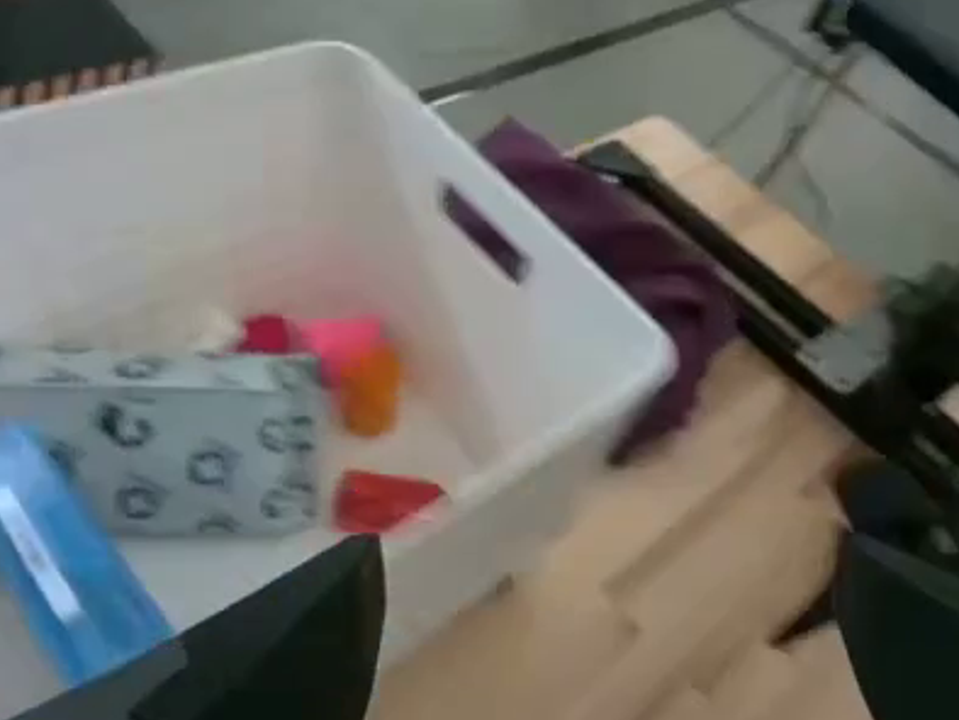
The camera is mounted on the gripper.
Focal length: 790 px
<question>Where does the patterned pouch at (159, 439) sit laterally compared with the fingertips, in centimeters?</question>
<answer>23.6 cm to the left, roughly.</answer>
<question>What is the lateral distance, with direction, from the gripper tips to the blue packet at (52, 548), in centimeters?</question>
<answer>About 24.9 cm to the left.</answer>
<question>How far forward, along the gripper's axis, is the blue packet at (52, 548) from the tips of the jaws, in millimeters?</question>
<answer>Around 240 mm forward.</answer>
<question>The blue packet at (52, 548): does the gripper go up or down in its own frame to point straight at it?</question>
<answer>The gripper should go down.</answer>
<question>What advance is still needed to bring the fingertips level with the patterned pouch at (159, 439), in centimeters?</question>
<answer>It's 33.5 cm.</answer>
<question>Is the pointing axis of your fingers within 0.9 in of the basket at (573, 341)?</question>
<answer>no</answer>
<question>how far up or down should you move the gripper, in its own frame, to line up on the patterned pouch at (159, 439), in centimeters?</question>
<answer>It's 10.5 cm down in the gripper's frame.</answer>
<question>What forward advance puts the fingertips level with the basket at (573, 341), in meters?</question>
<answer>0.332 m ahead.</answer>
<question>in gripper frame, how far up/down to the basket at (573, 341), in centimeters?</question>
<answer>You'd move 4.6 cm down.</answer>
